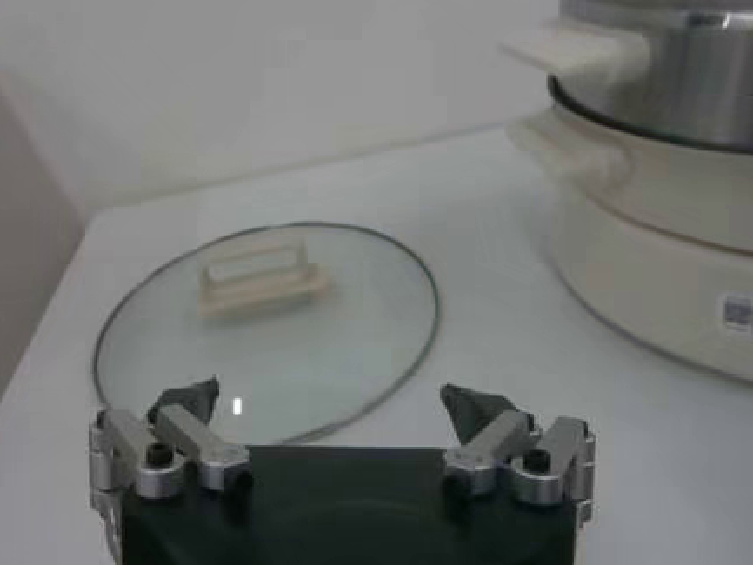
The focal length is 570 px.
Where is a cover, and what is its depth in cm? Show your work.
Location: (266, 331)
Opposite edges: (99, 333), (435, 333)
Apparent span = 435 - 99 = 336 px
Actual span ≈ 27.8 cm
Depth = focal length × actual span / apparent span = 570 × 27.8 / 336 = 47.2 cm
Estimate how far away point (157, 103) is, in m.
0.662
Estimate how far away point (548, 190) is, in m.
0.559
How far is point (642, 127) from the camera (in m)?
0.300
